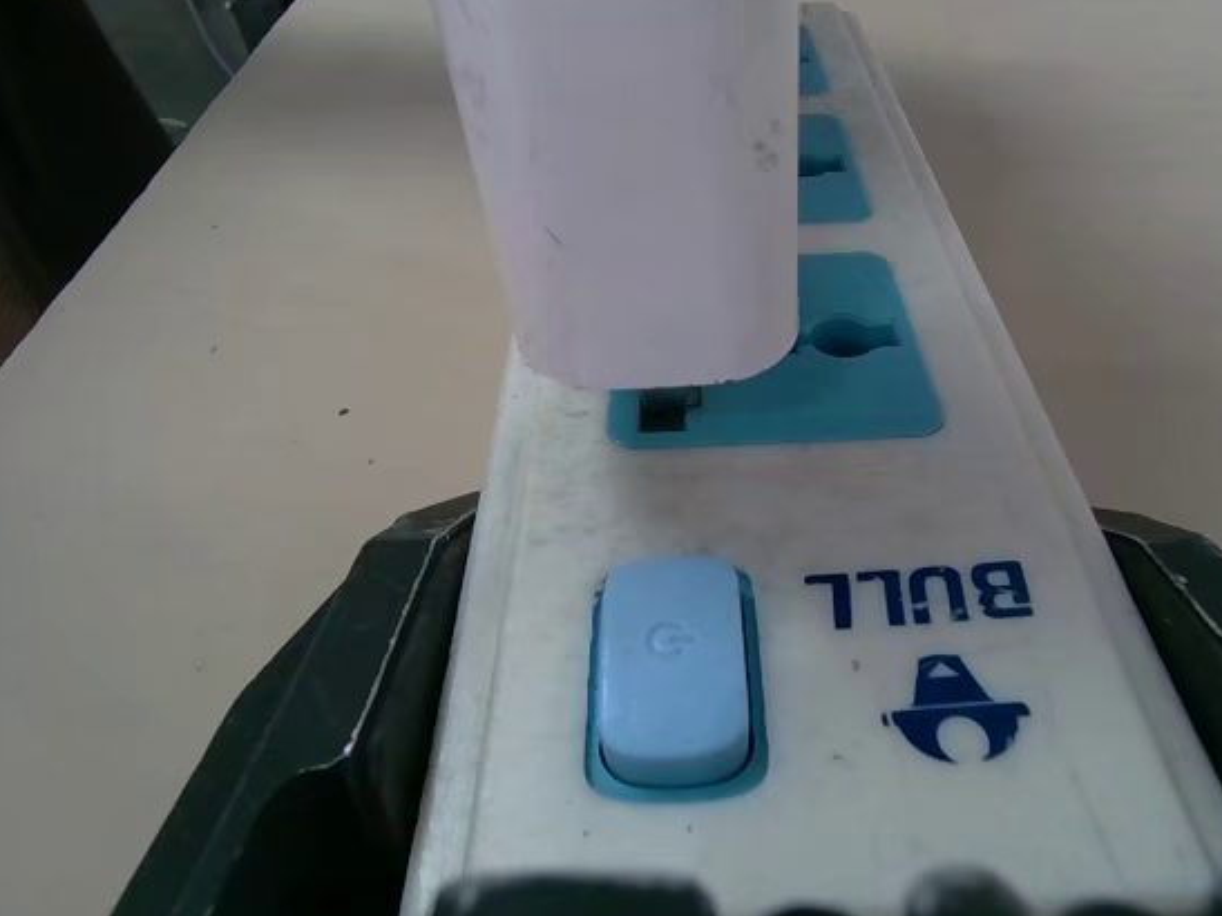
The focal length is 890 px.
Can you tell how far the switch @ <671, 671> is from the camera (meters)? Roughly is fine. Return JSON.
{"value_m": 0.06}

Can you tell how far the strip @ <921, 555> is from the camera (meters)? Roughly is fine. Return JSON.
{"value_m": 0.07}

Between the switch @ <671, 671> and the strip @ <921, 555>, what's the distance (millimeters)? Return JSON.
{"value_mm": 23}

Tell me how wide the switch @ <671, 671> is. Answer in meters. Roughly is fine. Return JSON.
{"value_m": 0.01}

